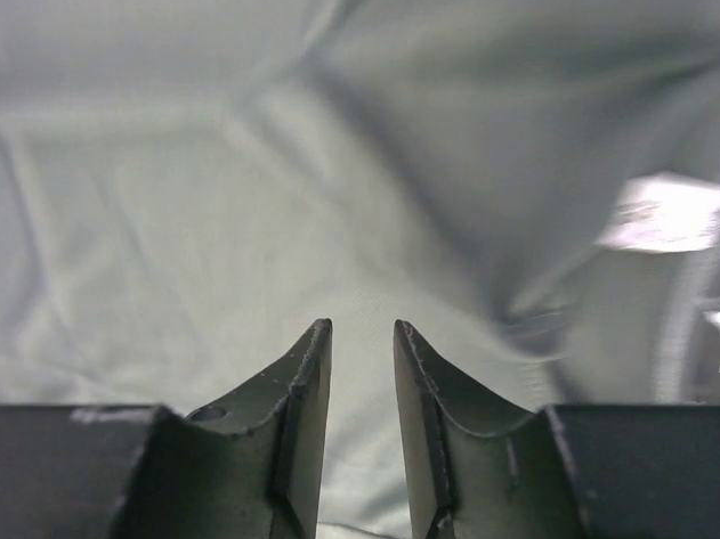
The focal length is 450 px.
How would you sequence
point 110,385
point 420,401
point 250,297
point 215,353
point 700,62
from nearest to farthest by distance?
point 420,401
point 700,62
point 250,297
point 215,353
point 110,385

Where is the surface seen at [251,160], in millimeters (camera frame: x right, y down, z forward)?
(-46, -46, 190)

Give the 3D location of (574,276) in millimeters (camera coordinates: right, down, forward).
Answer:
(80, 3, 165)

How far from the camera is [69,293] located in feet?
0.863

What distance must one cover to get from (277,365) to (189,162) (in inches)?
5.19

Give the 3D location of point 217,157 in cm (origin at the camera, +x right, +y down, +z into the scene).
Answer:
(-6.2, -4.8, 19.4)

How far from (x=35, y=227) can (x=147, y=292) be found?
0.251 feet

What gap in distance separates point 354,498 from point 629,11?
26.1cm

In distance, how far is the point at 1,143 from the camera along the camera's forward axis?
9.18 inches

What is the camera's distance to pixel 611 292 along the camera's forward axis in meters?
0.164

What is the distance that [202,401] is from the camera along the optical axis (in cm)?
26.6

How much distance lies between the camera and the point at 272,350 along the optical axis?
0.758 feet

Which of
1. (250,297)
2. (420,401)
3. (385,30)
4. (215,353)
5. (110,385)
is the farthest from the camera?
(110,385)

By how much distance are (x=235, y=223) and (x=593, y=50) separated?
0.505 feet

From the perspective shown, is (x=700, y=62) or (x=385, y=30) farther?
(x=385, y=30)

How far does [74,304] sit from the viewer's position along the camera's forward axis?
266 millimetres

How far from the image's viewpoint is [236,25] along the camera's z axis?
16.8 centimetres

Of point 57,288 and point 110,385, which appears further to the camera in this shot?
point 110,385

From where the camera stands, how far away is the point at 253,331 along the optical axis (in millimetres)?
229

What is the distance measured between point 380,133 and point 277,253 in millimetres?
74

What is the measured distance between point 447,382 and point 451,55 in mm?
113

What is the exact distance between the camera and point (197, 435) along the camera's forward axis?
4.1 centimetres

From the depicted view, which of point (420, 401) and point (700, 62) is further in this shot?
point (700, 62)
